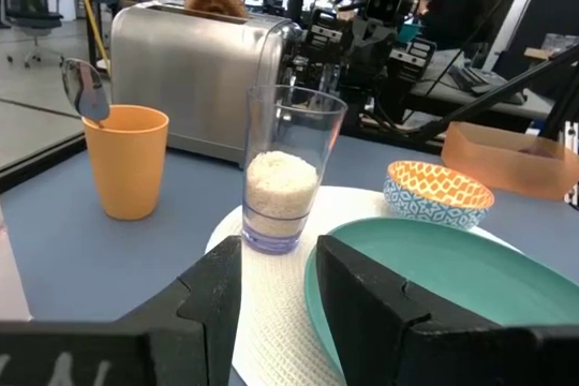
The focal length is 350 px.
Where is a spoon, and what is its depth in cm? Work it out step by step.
Location: (92, 90)
Endpoints: (65, 95), (102, 82)
Size in the image = √((102 - 65)² + (95 - 82)²) = 39 px
Real size ≈ 3.3 cm
Distance from the camera = focal length · real size / size in the image = 350 · 3.3 / 39 = 29.6 cm
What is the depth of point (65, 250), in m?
0.32
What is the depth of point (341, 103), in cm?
30.8
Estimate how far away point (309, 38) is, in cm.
53.5
